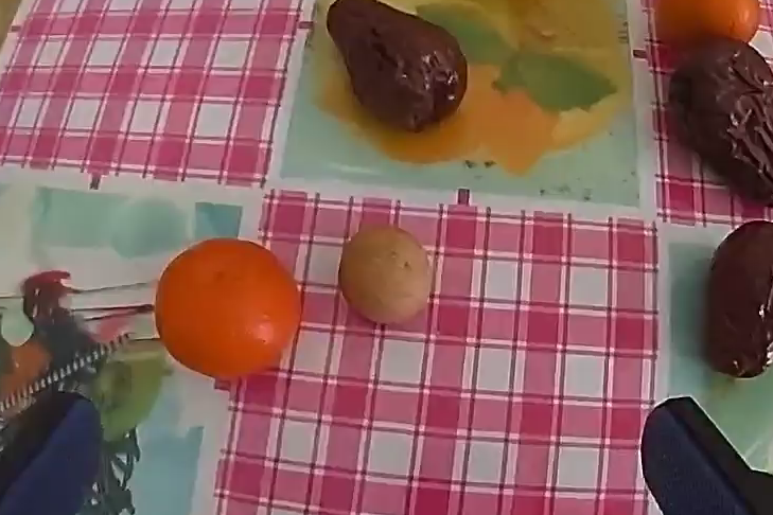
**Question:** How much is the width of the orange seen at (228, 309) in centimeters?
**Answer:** approximately 3.8 cm

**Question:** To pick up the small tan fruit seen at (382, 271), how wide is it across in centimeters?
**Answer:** approximately 2.5 cm

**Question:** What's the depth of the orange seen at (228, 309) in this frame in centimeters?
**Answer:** approximately 15.9 cm

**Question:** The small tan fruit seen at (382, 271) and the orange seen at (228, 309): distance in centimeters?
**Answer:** approximately 4.0 cm

